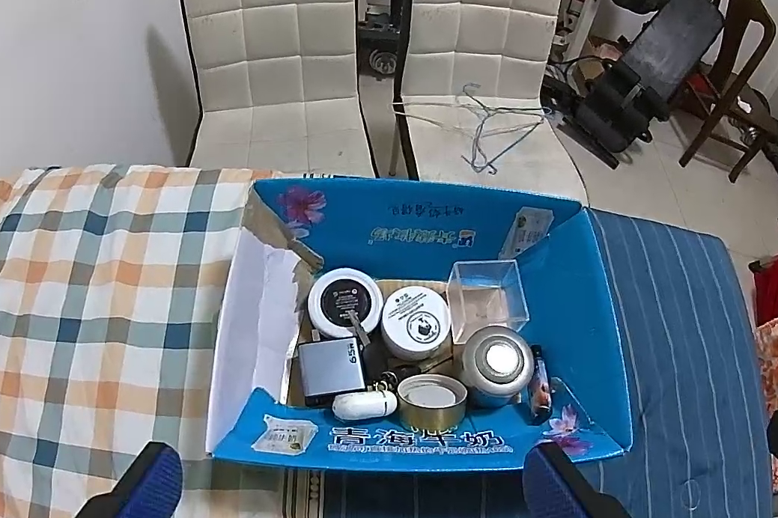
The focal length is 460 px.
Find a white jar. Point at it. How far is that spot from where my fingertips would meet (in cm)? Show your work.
Where the fingertips would meet: at (349, 434), depth ≈ 13.1 cm
White jar: at (416, 319), depth ≈ 43.0 cm
Ahead = object depth - fingertip depth = 43.0 - 13.1 = 29.9 cm
Right of the fingertips ≈ 6.3 cm
Down from the fingertips ≈ -3.1 cm
Straight-line distance = sqrt(ahead^2 + right^2 + down^2) = sqrt(29.9^2 + 6.3^2 + (-3.1)^2) = 30.7 cm
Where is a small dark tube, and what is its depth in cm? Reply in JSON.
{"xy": [540, 391], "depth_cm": 38.2}
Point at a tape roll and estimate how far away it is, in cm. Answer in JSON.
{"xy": [431, 400], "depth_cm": 39.5}
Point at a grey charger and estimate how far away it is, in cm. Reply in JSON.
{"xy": [329, 370], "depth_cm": 40.9}
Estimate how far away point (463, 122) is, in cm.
101.6
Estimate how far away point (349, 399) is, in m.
0.382
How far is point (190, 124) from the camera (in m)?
1.289
